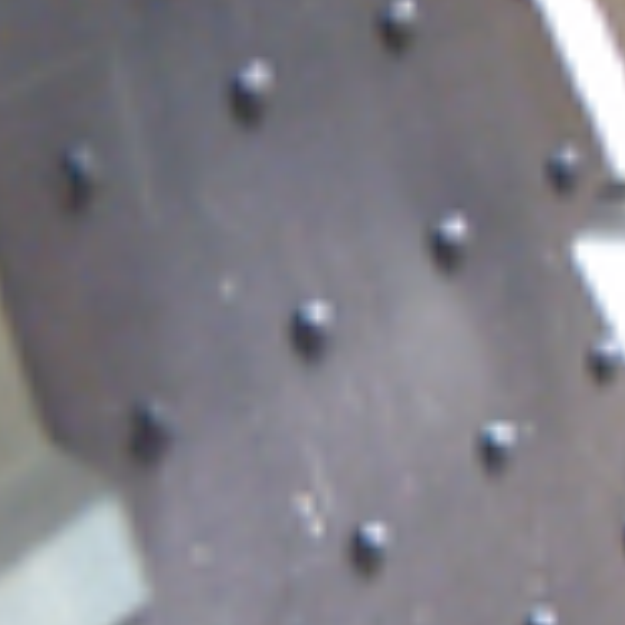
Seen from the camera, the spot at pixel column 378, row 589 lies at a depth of 15 centimetres.
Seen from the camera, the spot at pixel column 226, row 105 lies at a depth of 13 centimetres.
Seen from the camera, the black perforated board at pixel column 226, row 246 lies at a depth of 13 centimetres.
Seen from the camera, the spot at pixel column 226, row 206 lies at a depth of 13 centimetres.
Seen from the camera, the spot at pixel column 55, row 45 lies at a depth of 12 centimetres.
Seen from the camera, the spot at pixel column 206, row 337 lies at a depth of 13 centimetres.
